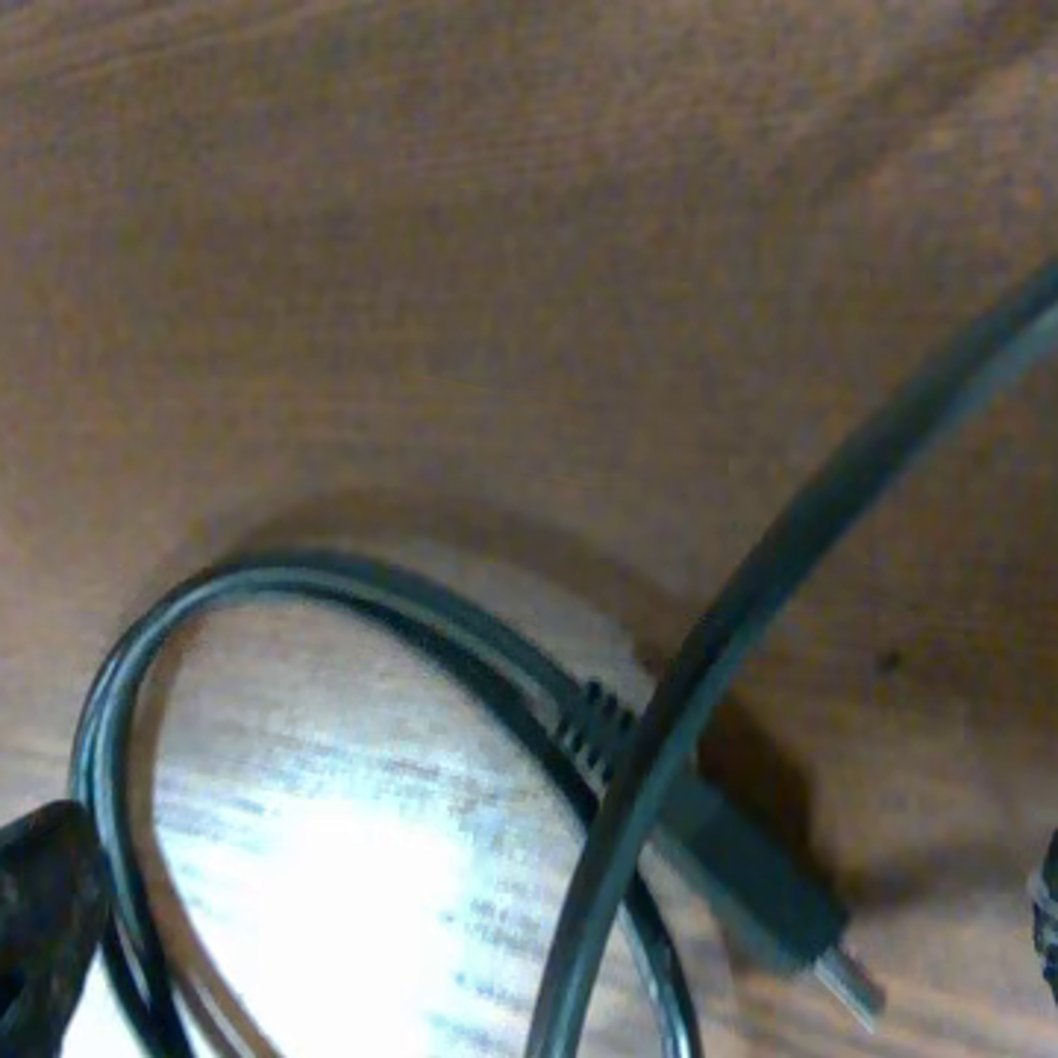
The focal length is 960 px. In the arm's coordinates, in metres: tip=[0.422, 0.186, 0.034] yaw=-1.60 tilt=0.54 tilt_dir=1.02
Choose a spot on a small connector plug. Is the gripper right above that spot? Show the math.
Small connector plug: pixel (759, 877)
Where the gripper would land: (705, 748)
Offset right in the picture ≈ 0.008 m
Offset up in the picture ≈ -0.016 m
Picture right, in the arm's axes = (cos(yaw), sin(yaw)) = (cos(-1.60), sin(-1.60)) = (-0.029, -1.000)
Picture up, in the arm's axes = (-sin(yaw), cos(yaw)) = (1.000, -0.029)
Move = offset right · picture right + offset up · picture up = 0.008 · (-0.029, -1.000) + (-0.016) · (1.000, -0.029) = (-0.016, -0.008) m
Goal = tip + move = (0.422, 0.186) + (-0.016, -0.008) = (0.406, 0.178) m
Length of the move = √((-0.016)² + (-0.008)²) = 0.018 m
Lined up (within 0.02 m)? 0.018 < 0.02, so yes
